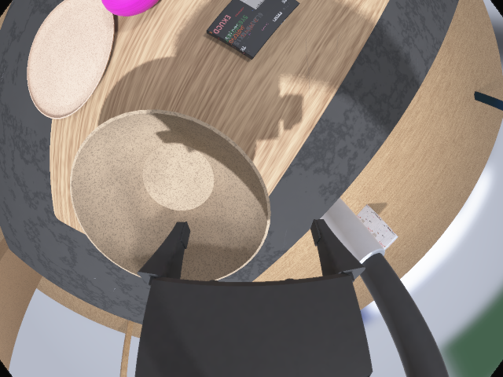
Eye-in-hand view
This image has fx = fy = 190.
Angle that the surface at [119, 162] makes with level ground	57 deg
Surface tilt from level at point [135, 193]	54 deg
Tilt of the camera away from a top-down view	31 deg
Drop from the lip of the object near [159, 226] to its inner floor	79 millimetres
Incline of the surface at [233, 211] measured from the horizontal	58 deg
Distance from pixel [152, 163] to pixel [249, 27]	170 millimetres
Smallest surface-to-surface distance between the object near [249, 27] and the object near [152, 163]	83 millimetres
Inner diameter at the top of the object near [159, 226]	171 millimetres
